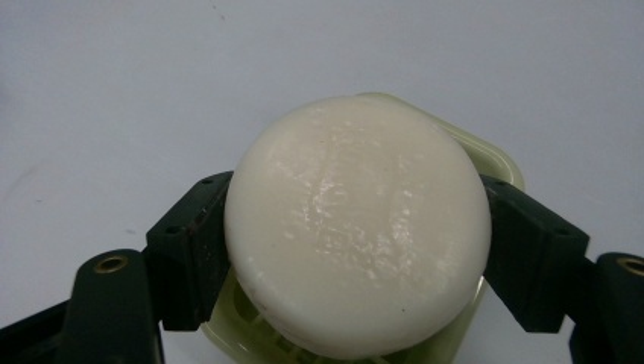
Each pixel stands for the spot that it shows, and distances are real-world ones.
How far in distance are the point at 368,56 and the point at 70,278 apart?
0.197 meters

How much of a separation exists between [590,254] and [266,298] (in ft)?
0.511

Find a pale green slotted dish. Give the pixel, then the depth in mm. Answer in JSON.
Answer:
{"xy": [498, 163], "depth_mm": 134}

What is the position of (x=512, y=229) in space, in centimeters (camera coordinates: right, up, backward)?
(4.5, -1.1, -7.7)

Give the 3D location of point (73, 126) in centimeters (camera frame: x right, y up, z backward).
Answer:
(-14.2, 3.2, -18.8)

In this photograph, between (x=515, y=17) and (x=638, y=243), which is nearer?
(x=638, y=243)

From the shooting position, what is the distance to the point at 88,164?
0.576 feet

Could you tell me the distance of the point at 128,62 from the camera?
0.209 meters

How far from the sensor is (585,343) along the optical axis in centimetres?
6.1

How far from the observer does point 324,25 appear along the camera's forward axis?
22.1 centimetres

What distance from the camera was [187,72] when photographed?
205 mm

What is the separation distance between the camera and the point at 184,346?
0.442 ft

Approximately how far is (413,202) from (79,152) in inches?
7.37

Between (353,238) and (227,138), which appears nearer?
(353,238)

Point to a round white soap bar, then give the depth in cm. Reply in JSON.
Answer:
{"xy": [357, 228], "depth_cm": 7.2}

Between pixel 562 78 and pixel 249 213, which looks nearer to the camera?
pixel 249 213

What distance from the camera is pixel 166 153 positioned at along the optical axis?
17.8 cm

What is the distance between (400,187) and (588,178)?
0.487ft

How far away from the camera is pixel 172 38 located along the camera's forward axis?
21.8 cm
